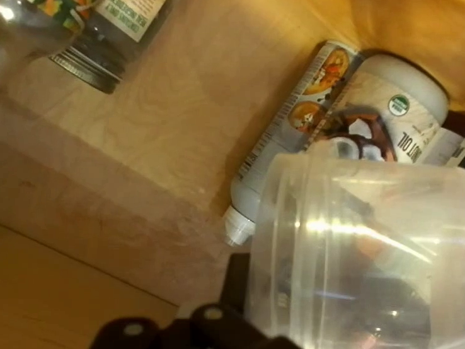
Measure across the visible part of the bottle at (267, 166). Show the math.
Actual span ≈ 18.7 cm
Opposite edges: (226, 232), (343, 44)
Span in pixels = sqrt((343 - 226)^2 + (232 - 44)^2) = 221 px
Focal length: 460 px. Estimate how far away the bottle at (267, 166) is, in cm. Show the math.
Depth = focal length * actual span / span in pixels = 460 * 18.7 / 221 = 38.9 cm
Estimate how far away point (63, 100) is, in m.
0.37
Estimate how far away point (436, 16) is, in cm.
24.8
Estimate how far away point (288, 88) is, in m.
0.43
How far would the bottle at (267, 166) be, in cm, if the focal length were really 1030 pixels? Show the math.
Depth = focal length * actual span / span in pixels = 1030 * 18.7 / 221 = 87.2 cm
